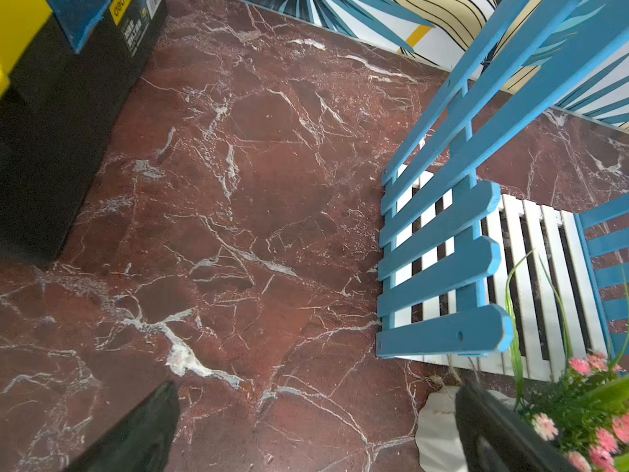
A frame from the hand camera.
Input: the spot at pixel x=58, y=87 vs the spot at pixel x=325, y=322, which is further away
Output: spot at pixel x=325, y=322
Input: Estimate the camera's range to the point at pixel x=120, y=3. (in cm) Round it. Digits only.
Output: 26
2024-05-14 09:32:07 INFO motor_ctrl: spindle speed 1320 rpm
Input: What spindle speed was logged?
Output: 1320 rpm
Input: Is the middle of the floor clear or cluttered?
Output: Clear
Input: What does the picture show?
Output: A gripper's view of a reddish-brown marbled floor with a blue and white slatted seat, pink flowers in a white pot and a black and yellow object around its edges.
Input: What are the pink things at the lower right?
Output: Flowers
